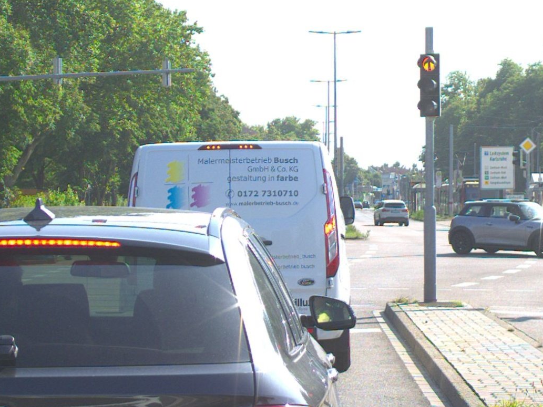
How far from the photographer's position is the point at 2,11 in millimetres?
59761

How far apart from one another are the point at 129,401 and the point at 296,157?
10310 mm

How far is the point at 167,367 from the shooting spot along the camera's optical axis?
4.63m

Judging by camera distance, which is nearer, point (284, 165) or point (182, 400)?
point (182, 400)

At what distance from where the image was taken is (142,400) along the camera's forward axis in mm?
4514

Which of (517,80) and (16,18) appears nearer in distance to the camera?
(517,80)

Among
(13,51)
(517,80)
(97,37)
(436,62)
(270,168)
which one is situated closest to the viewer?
(517,80)

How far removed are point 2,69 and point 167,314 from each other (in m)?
55.7

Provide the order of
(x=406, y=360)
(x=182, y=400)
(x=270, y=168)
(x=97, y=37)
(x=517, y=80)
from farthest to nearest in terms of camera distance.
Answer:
(x=97, y=37) > (x=406, y=360) > (x=270, y=168) > (x=517, y=80) > (x=182, y=400)

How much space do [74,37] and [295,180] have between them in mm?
52233

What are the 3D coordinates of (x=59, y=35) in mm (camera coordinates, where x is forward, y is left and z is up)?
(65999, 7756, 6108)

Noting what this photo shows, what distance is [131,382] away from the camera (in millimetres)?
4621

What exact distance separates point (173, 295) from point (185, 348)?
146 millimetres

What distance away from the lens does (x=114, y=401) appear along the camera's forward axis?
14.9 feet

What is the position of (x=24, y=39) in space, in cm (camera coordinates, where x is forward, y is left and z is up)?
(5939, 812, 537)

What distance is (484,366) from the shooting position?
14.6 meters

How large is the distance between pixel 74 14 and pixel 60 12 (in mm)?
979

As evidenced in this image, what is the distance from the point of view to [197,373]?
4573mm

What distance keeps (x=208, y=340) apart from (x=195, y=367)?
0.12 metres

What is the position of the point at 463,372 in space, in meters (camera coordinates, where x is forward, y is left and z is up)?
(14.26, -1.52, -1.33)

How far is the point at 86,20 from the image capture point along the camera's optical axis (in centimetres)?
6670

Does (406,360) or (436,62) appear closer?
(406,360)

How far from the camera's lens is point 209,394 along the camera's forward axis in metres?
4.66
